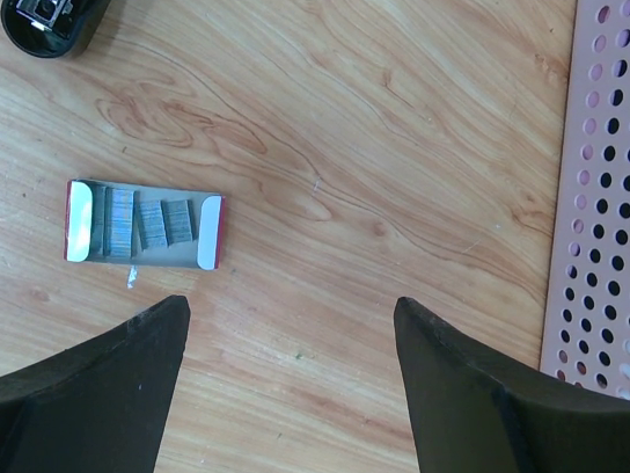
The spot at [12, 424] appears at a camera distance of 6.0 cm.
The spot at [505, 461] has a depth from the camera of 6.7 cm.
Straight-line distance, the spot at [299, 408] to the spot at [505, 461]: 22.4 cm.
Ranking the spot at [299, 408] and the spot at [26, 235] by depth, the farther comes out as the spot at [299, 408].
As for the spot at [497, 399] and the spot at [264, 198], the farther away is the spot at [264, 198].
